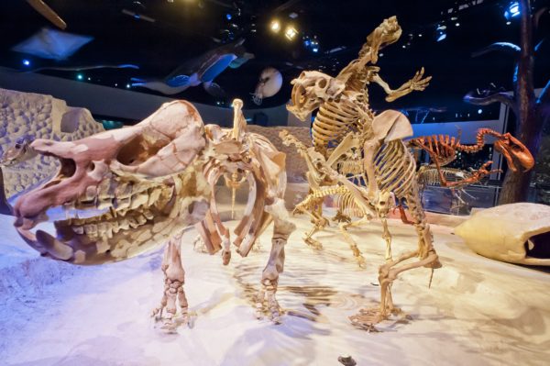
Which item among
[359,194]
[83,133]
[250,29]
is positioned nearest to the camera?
[359,194]

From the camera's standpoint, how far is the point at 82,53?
16.0ft

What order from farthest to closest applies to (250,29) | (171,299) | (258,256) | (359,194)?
1. (250,29)
2. (258,256)
3. (359,194)
4. (171,299)

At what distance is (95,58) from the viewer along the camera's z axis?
5023 mm

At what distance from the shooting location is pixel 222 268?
385cm

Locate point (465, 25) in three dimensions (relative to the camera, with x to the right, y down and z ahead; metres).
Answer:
(3.99, -3.31, 6.23)

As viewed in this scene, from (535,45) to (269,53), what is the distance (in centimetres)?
606

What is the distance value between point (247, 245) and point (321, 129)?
1.70 meters

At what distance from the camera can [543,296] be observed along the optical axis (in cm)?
320

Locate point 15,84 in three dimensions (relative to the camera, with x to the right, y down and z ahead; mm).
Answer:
(-4071, -1537, 4652)

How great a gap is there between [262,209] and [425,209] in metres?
6.25

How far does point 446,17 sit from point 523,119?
2907 millimetres

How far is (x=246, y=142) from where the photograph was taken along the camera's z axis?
229 cm

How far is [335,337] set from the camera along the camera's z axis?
2.46 m

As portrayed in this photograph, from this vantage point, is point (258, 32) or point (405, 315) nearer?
point (405, 315)

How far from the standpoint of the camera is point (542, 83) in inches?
274

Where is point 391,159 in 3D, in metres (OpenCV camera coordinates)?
(1.18, -0.24, 2.99)

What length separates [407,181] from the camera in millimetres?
2893

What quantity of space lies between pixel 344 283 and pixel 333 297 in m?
0.46

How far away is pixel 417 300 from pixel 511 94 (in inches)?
251

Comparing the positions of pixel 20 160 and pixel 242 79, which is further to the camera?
pixel 242 79

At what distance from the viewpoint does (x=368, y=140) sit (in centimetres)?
292

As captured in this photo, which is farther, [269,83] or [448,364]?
[269,83]
